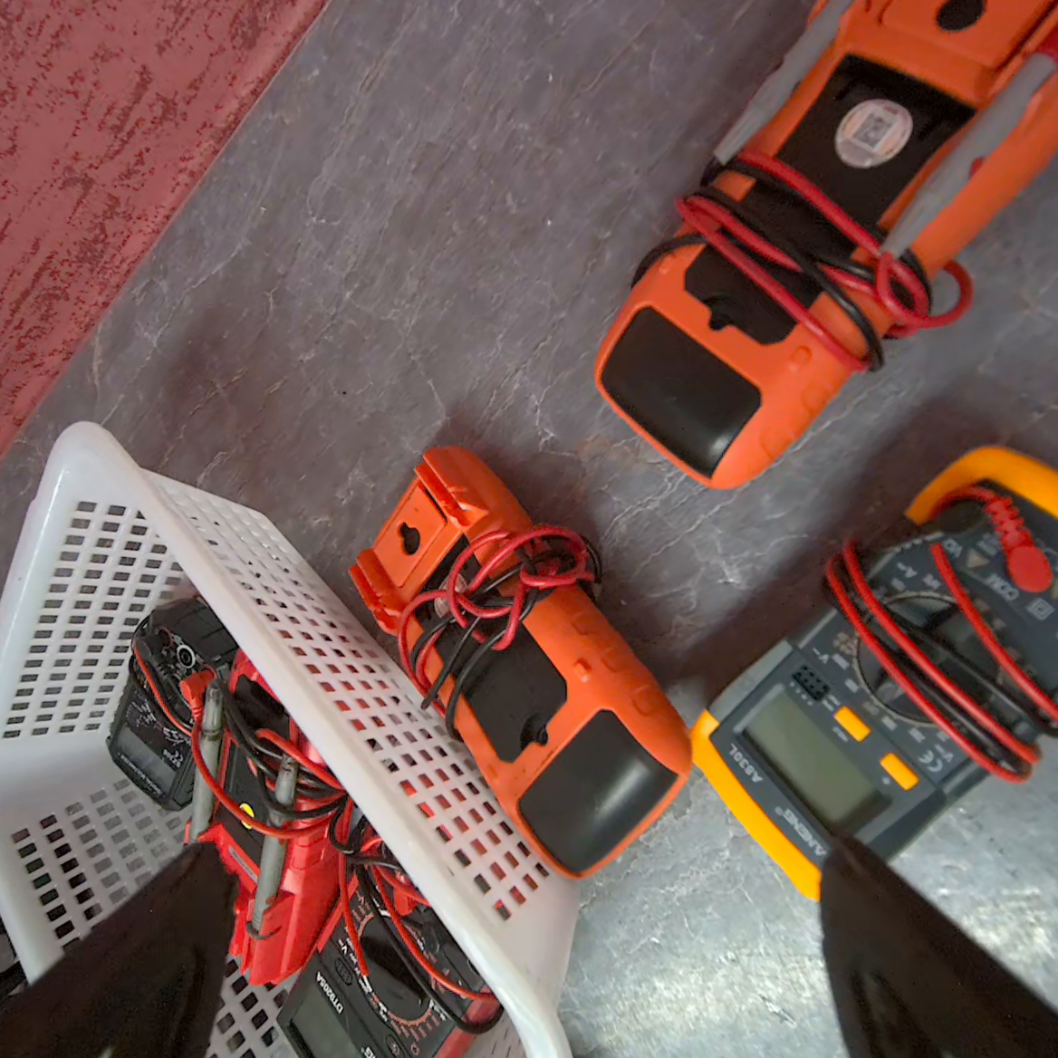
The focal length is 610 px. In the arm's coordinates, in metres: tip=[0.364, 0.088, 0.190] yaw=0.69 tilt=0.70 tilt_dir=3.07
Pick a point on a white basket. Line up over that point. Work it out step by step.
White basket: at (129, 537)
Where the gripper would land: (728, 683)
Error right in the picture ≈ -0.318 m
Error up in the picture ≈ 0.046 m
Picture right, in the arm's axes = (cos(yaw), sin(yaw)) = (cos(0.69), sin(0.69)) = (0.771, 0.637)
Picture up, in the arm's axes = (-sin(yaw), cos(yaw)) = (-0.637, 0.771)
Move = error right × picture right + error up × picture up = -0.318 × (0.771, 0.637) + 0.046 × (-0.637, 0.771) = (-0.274, -0.167) m
New position = tip + move = (0.364, 0.088) + (-0.274, -0.167) = (0.090, -0.079) m
Length of the move = √((-0.274)² + (-0.167)²) = 0.321 m
Lined up to begin with (within 0.02 m)? 0.321 ≥ 0.02, so no
